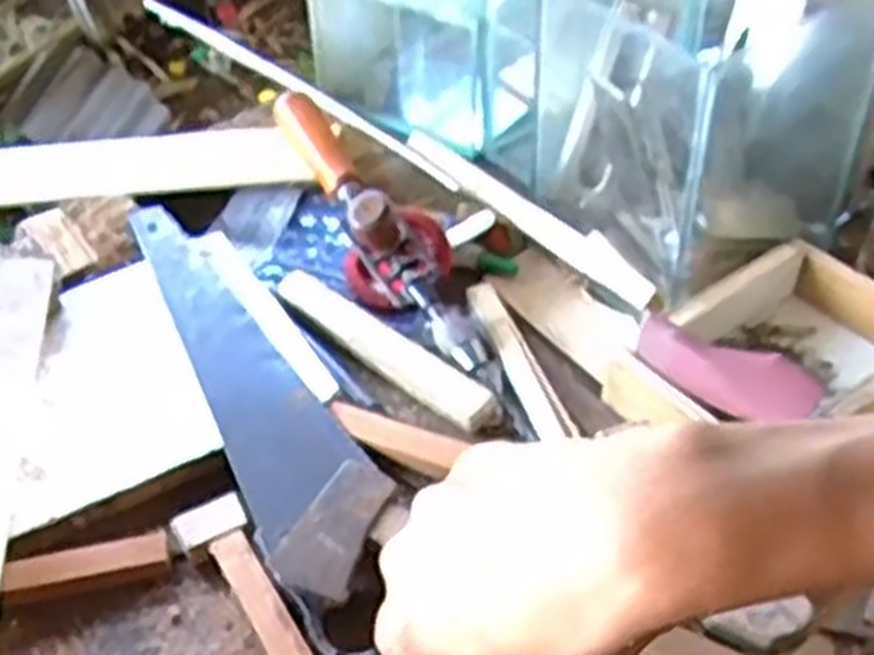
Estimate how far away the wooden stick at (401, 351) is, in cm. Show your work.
Edge pixels: (279, 283), (498, 424)
Actual size ≈ 17.6 cm
Size in pixels = √((498 - 279)² + (424 - 283)²) = 260 px
Focal length ≈ 1080 px
Distance from the camera = focal length × actual size / size in pixels = 1080 × 17.6 / 260 = 73.1 cm
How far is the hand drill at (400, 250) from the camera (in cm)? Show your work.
Edge pixels: (285, 92), (498, 372)
Actual size ≈ 25.1 cm
Size in pixels = √((498 - 285)² + (372 - 92)²) = 352 px
Distance from the camera = focal length × actual size / size in pixels = 1080 × 25.1 / 352 = 77.0 cm
